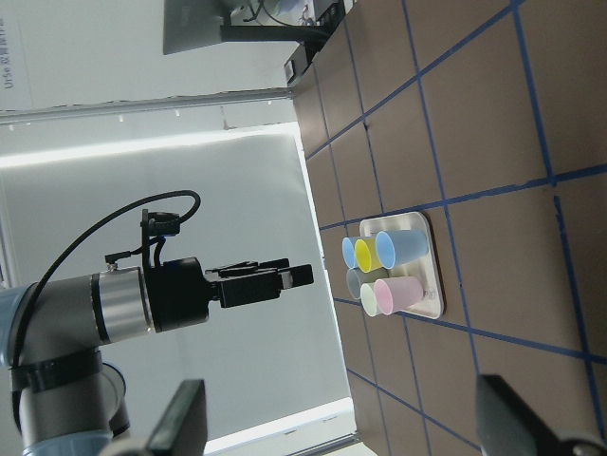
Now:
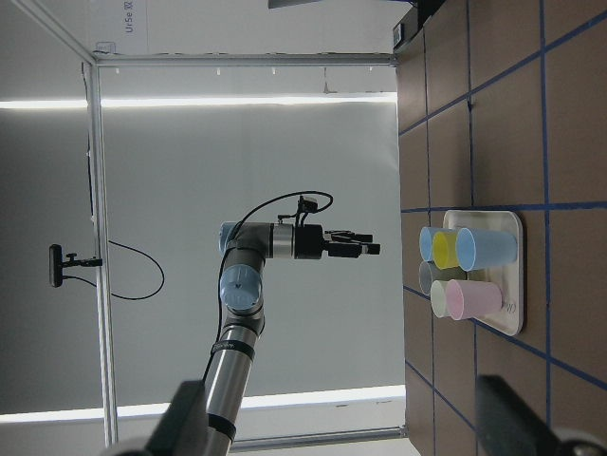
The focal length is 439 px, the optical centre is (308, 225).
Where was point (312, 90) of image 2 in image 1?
[212, 128]
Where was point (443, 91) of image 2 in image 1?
[340, 116]
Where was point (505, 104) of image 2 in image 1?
[396, 121]
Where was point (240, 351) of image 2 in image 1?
moved
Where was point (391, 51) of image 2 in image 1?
[285, 85]
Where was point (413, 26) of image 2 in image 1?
[303, 61]
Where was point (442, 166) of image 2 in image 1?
[350, 182]
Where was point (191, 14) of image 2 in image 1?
[75, 66]
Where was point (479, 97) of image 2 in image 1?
[372, 118]
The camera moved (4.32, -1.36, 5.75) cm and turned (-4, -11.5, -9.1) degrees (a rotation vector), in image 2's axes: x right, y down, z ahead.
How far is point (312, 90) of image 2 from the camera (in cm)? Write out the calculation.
In image 1: (212, 128)
Lens distortion: small
With the camera's turn undone = (212, 128) rotated by (4, 11.5, 9.1) degrees = (319, 91)
Parallax in x = 319 - 312 = 7 px, too small to triangulate
Depth by eye ≈ 255.0 cm
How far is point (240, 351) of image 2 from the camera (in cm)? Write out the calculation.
In image 1: it moved, so can't triangulate
Depth by eye ≈ 81.0 cm
